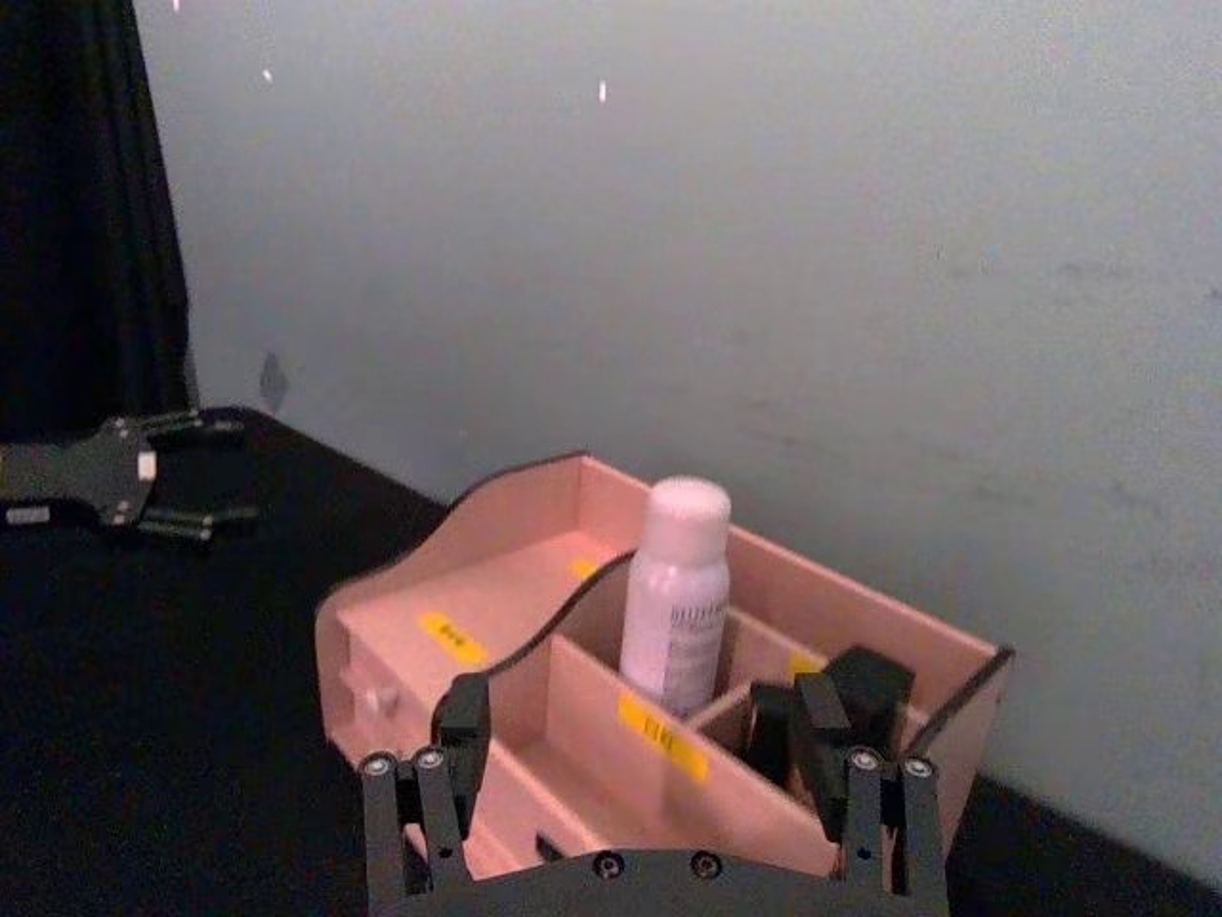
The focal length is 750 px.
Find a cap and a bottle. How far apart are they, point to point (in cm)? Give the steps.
Cap: pixel (690, 507), depth ≈ 30.3 cm
Bottle: pixel (676, 574), depth ≈ 31.0 cm
Gap across the image ≈ 2.8 cm
Depth gap = 31.0 - 30.3 = 0.7 cm
Straight-line distance = sqrt(gap across the image^2 + depth gap^2) = sqrt(2.8^2 + 0.7^2) = 2.9 cm
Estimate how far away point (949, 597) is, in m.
0.431
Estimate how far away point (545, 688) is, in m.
0.368
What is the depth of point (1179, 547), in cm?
35.3
